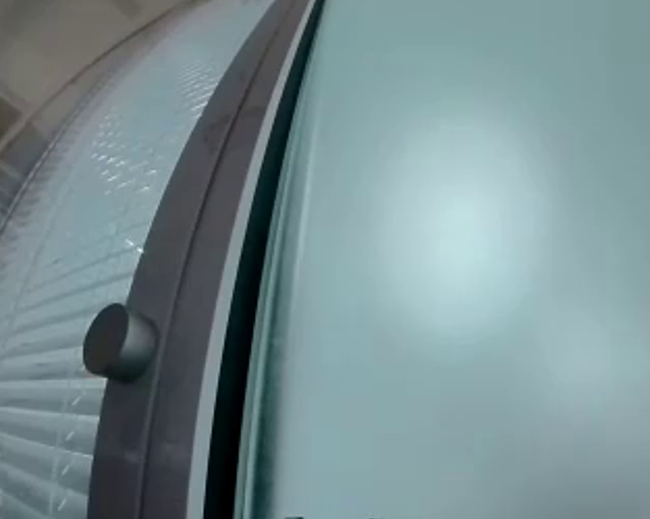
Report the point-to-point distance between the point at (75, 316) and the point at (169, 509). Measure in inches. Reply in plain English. Approximately 7.0 inches.
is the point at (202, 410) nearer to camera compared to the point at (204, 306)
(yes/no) yes
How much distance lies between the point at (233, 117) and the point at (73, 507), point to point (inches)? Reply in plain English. Looks like 9.9 inches.
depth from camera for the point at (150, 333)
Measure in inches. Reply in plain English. About 4.7 inches.
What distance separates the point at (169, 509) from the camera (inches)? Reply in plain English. 3.1 inches, roughly.
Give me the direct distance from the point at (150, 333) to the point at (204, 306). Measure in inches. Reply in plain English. Around 1.0 inches.
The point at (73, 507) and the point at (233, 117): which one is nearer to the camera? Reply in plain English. The point at (73, 507) is closest.
